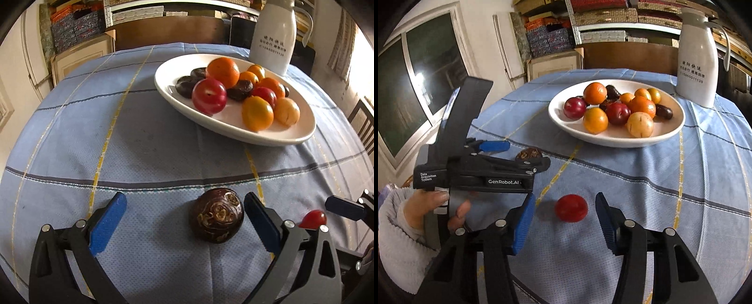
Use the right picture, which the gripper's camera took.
Question: Verify: width of the small red fruit near (571, 208) > 60 mm? (Y/N)
Answer: N

Question: Length of the straight line joining the white oval plate near (612, 142) and the small red fruit near (571, 208)? (Unit: millimetres)
Answer: Estimated: 88 mm.

Question: Which object has the greater depth, the small red fruit near (571, 208) or the white oval plate near (612, 142)?
Answer: The white oval plate is further.

